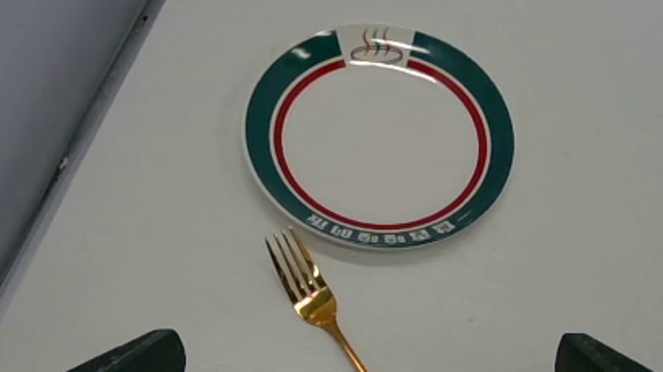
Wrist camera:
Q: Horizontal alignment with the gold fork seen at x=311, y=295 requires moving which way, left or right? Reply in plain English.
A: From what I can see, left.
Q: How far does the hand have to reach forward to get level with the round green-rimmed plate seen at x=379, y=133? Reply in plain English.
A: The round green-rimmed plate seen at x=379, y=133 is 305 millimeters ahead.
